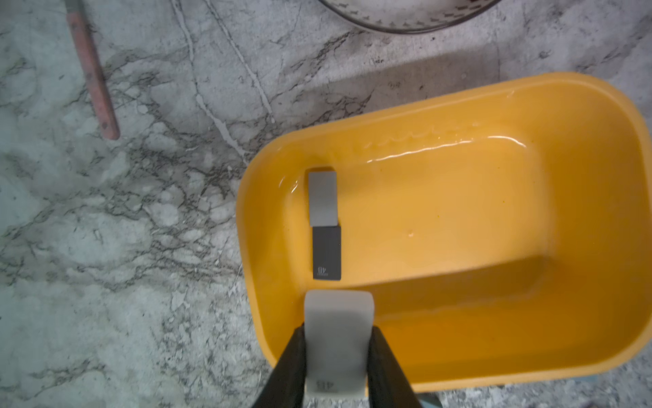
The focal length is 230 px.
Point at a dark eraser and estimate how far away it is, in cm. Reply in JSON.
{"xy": [327, 235], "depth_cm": 19.5}
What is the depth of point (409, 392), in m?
0.06
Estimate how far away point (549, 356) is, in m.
0.14
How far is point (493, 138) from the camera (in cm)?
18.4
